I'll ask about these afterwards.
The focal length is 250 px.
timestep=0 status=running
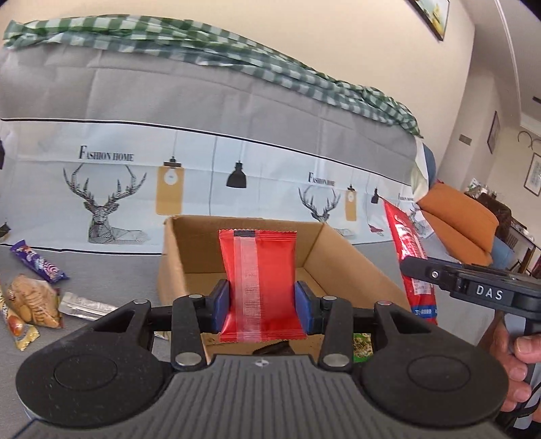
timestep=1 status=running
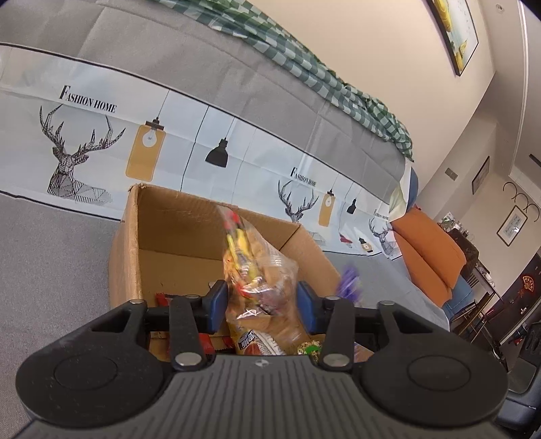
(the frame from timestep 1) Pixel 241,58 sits 47.8 centimeters from the camera.
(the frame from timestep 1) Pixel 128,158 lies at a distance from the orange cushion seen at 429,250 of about 130.5 centimeters.
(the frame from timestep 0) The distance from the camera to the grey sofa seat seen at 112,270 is 35.1 centimeters.
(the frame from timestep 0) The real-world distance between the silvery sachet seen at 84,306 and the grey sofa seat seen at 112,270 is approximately 9.4 centimeters.
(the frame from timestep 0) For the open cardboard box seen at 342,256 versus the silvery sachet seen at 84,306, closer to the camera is the silvery sachet.
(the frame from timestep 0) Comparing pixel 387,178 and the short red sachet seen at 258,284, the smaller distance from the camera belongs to the short red sachet seen at 258,284.
